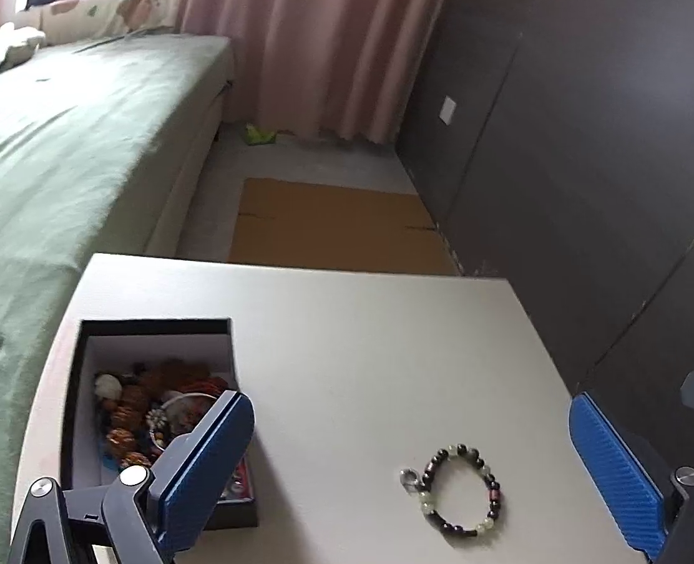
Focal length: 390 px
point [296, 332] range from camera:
30.5 cm
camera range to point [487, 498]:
22.0 cm
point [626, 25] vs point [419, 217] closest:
point [626, 25]
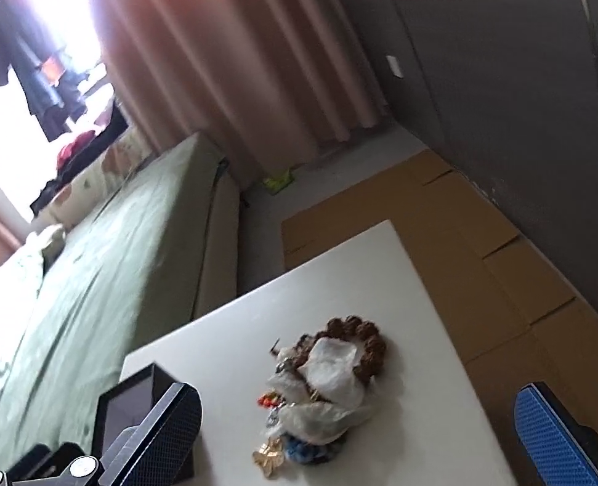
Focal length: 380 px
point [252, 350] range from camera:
39.7 cm
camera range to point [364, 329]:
31.2 cm
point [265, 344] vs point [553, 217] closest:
point [265, 344]
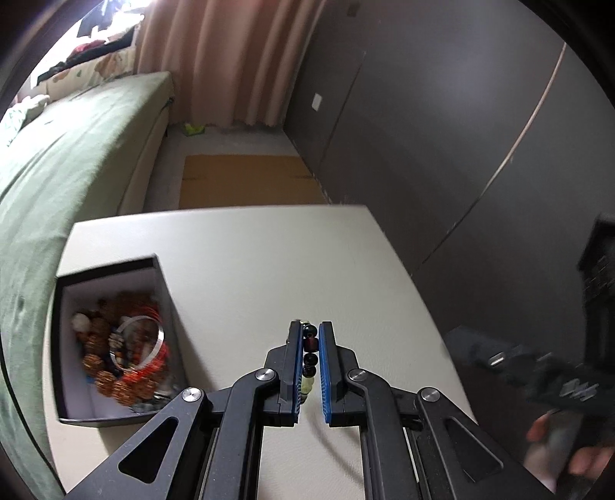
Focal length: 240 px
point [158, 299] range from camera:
13.5 cm
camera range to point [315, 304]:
23.6 cm
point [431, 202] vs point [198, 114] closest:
point [431, 202]
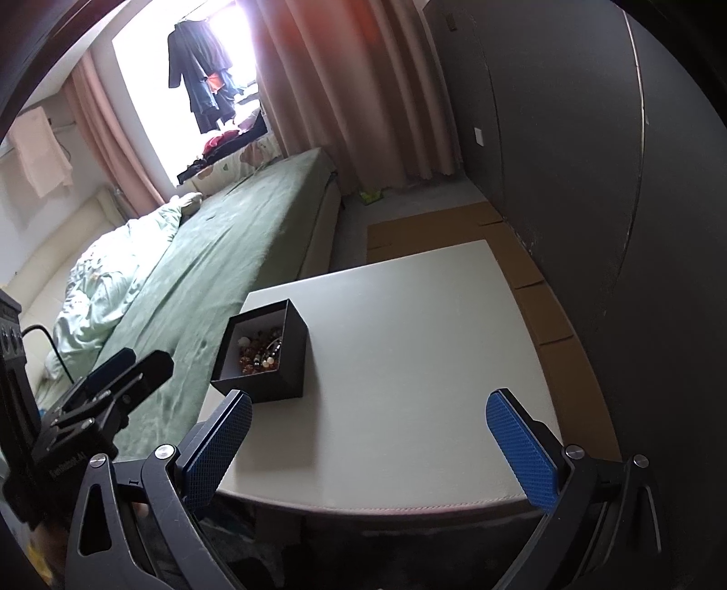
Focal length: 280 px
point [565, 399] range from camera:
57.1 cm
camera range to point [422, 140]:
138.0 cm
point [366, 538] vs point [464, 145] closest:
point [366, 538]
